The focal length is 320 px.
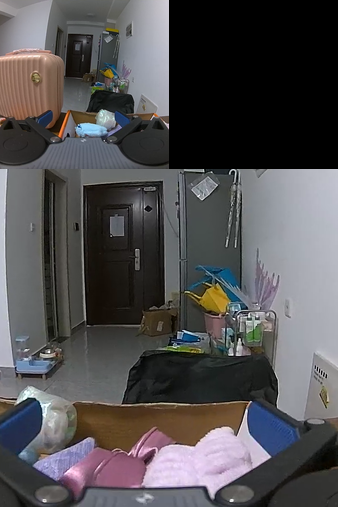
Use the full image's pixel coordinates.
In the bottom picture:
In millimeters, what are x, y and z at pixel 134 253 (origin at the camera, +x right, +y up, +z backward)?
(-491, 1192, -4381)

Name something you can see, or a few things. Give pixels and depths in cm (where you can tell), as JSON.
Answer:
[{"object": "pale pink fluffy cloth", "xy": [200, 461], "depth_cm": 15.4}, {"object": "lilac cloth", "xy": [65, 460]}, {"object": "box", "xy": [167, 417], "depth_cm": 30.5}]

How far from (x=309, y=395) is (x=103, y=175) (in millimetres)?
4117

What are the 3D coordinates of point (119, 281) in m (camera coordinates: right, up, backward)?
(-0.715, 0.815, -4.474)

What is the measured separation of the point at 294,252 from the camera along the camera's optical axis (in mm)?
1455

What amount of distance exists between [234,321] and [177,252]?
282.7cm

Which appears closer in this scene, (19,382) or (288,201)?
(288,201)

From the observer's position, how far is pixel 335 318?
1072mm

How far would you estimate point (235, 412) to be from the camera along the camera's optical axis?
305mm

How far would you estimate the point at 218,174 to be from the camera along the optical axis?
8.435 ft

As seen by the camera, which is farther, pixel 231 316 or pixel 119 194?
pixel 119 194

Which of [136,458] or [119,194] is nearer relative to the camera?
[136,458]

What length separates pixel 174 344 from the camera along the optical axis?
267.8 centimetres

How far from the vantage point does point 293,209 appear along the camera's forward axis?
1409mm

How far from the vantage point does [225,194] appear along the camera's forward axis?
8.408 ft

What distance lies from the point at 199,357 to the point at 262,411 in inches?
37.23

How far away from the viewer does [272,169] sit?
1624 millimetres
